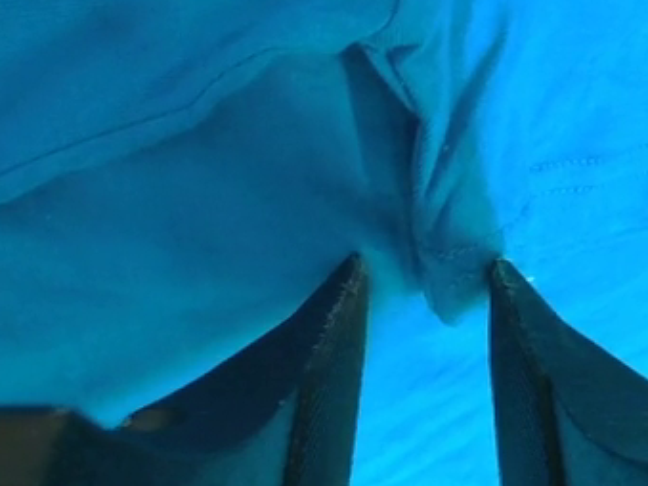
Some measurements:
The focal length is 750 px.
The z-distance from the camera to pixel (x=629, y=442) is 65 millimetres.
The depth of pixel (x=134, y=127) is 110 millimetres.
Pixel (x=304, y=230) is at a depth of 139 millimetres.
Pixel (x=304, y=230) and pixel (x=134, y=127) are 40 millimetres apart.
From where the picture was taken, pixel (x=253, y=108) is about 121 millimetres away.
